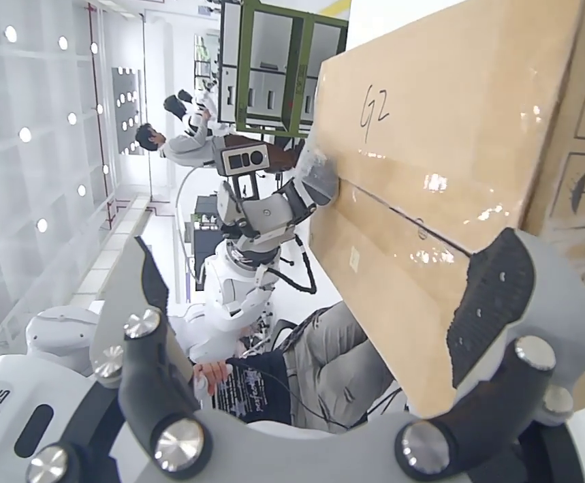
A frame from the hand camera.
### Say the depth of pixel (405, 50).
~20 cm

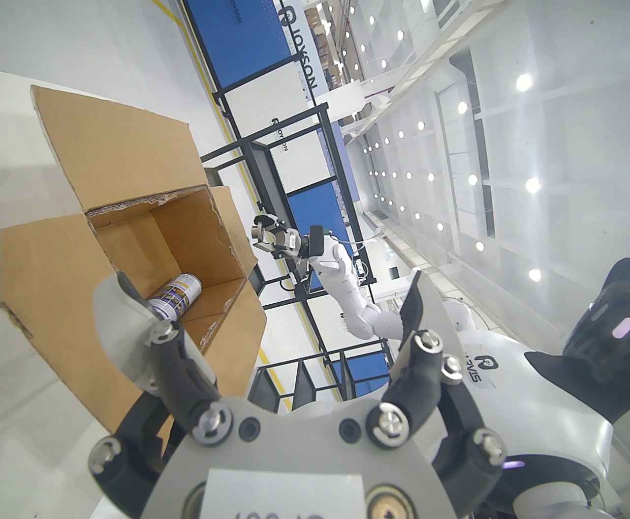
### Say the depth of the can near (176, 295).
~46 cm

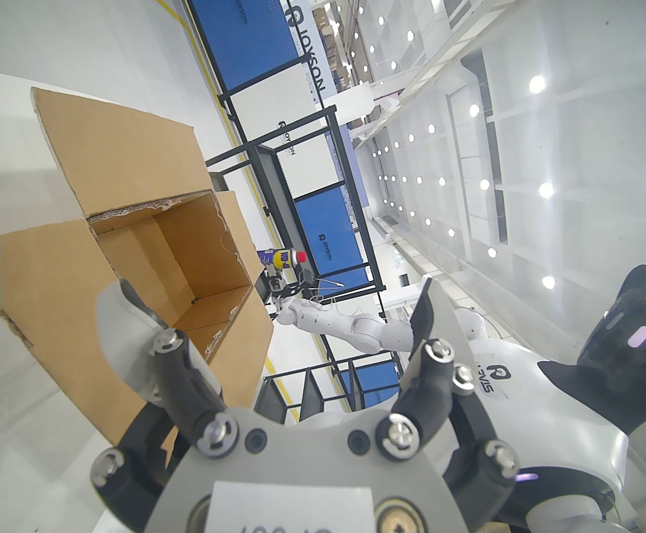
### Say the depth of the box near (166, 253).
~53 cm

